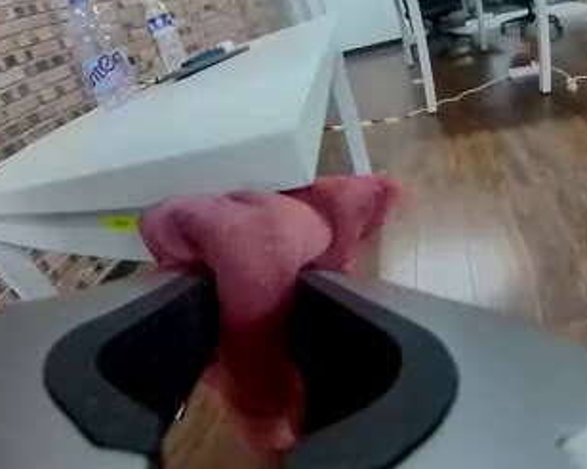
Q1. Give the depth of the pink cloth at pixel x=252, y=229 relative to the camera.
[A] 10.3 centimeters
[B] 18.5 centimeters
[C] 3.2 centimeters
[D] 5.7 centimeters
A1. A

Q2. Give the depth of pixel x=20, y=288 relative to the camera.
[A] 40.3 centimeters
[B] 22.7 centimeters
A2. A

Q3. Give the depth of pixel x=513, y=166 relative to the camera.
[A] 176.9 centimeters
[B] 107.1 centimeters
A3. B

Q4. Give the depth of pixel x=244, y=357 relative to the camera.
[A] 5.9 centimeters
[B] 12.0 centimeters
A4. B

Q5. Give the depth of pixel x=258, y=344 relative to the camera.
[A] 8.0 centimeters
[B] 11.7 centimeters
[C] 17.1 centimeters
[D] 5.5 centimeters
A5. B

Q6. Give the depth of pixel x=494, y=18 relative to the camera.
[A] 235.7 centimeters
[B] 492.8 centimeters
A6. A

